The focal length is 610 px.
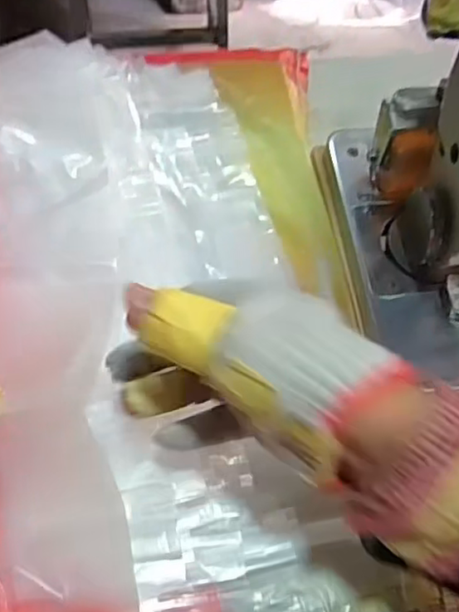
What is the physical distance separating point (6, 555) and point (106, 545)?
5.1 cm

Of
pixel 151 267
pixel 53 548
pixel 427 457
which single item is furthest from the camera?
pixel 151 267

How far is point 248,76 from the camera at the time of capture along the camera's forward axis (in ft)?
1.913

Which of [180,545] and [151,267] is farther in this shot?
[151,267]

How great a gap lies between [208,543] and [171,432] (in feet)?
0.247

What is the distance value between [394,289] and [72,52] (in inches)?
12.60

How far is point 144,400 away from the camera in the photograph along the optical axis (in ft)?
0.994

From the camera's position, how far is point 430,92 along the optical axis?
1.397ft

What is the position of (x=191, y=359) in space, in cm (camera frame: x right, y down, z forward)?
(-1.5, 2.3, 23.9)

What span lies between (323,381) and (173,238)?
0.832ft

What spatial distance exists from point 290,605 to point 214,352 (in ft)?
0.597

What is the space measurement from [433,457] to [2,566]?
227mm

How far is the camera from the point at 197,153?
505 mm

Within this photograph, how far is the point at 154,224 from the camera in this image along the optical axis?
0.460 meters

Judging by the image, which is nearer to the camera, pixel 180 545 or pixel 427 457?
pixel 427 457

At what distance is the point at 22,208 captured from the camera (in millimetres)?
456

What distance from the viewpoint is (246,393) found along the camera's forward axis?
22.9cm

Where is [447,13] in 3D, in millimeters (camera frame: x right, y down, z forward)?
(121, -155, 366)

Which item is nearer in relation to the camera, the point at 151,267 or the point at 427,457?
the point at 427,457

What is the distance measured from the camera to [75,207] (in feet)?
1.510

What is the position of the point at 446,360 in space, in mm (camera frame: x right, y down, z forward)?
(146, 40, 405)

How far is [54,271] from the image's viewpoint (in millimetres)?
426

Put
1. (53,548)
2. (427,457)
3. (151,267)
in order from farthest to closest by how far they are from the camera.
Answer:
(151,267) → (53,548) → (427,457)
